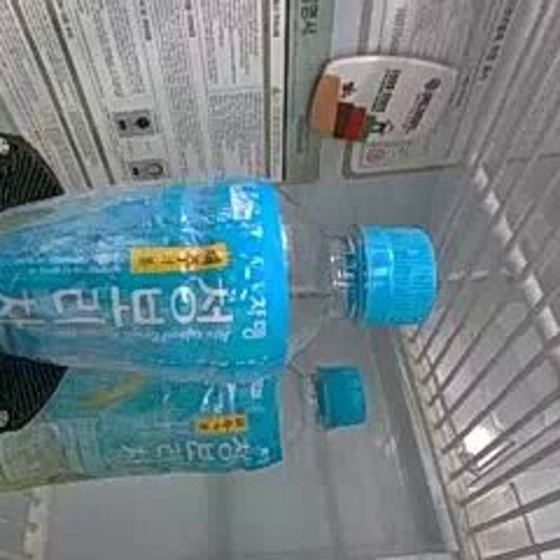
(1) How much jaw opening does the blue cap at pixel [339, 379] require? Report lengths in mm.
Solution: roughly 22 millimetres
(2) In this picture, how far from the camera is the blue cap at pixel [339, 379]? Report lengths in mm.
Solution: roughly 253 millimetres
